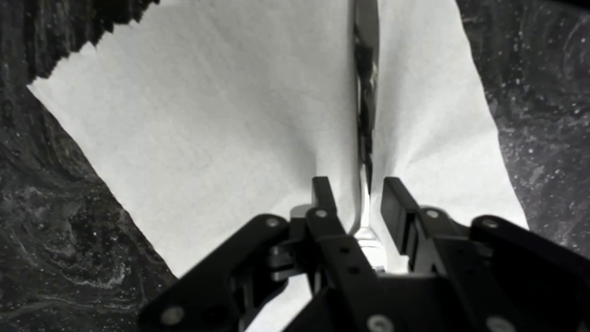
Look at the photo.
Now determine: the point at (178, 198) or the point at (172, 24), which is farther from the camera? the point at (178, 198)
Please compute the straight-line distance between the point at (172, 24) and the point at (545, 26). 168 millimeters
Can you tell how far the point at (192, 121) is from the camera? 171 millimeters
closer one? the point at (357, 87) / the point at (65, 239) the point at (357, 87)
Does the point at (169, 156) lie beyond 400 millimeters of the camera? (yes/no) no
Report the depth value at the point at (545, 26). 152 millimeters
